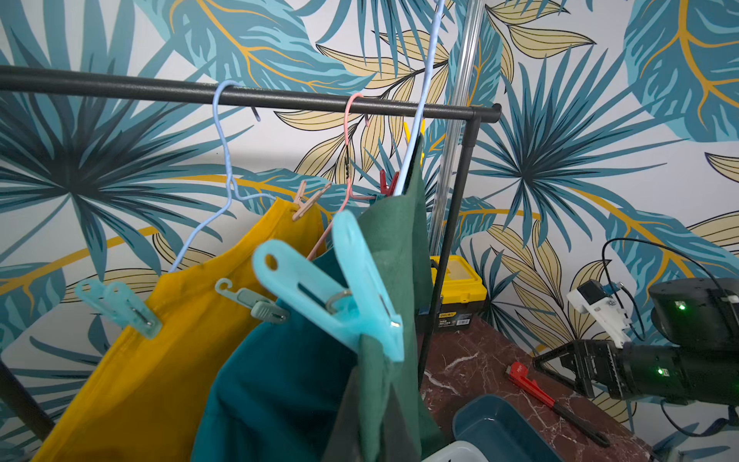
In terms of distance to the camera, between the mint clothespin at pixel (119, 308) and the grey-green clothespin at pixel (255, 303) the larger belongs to the grey-green clothespin.
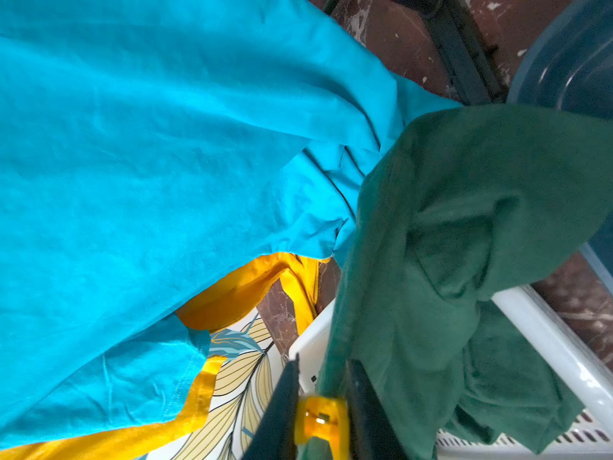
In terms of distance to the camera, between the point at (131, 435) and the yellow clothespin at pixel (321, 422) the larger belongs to the point at (131, 435).
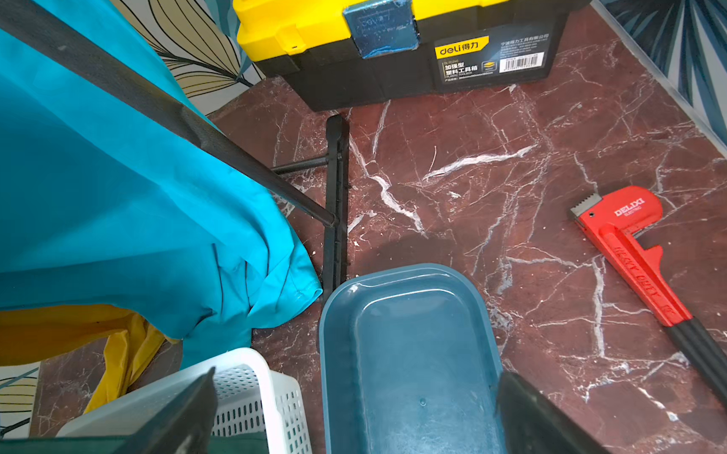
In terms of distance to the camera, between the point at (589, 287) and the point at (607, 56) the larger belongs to the point at (607, 56).
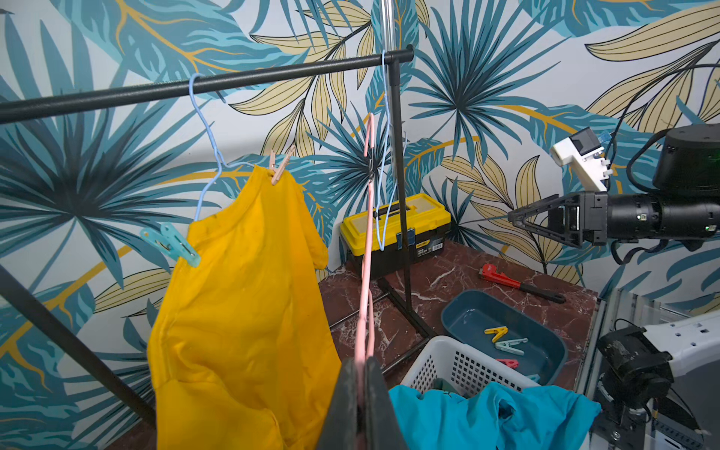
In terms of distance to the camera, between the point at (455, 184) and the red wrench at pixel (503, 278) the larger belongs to the point at (455, 184).
